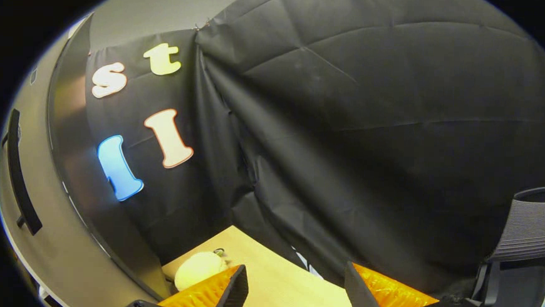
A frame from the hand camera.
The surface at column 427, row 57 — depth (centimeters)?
The surface at column 427, row 57 sits about 34.0 cm away.
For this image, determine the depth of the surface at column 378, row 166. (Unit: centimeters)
Around 56.4 cm.
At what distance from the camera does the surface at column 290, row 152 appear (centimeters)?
The depth is 80.8 cm.
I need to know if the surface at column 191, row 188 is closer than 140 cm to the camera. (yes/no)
yes
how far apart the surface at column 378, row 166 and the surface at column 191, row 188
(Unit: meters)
Roughly 0.827 m in a straight line.
